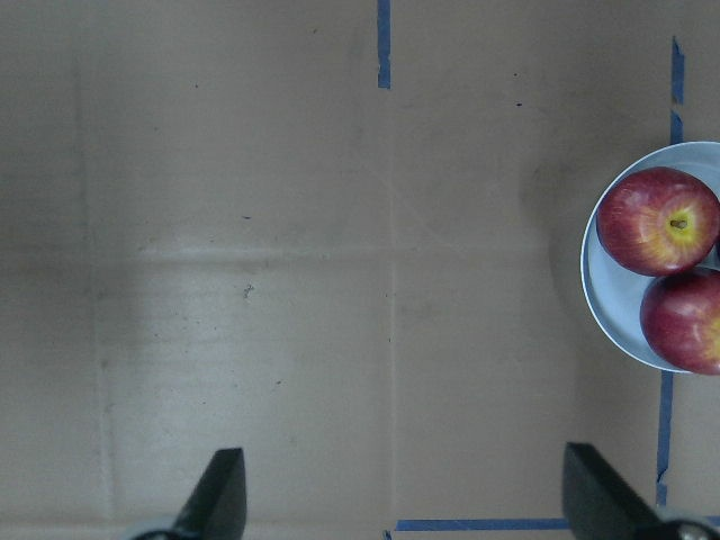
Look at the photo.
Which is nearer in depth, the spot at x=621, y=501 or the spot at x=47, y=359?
The spot at x=621, y=501.
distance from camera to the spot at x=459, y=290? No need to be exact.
437 millimeters.
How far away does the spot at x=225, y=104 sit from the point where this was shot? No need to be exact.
424 millimeters.
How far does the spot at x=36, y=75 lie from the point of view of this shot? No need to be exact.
423 millimeters.
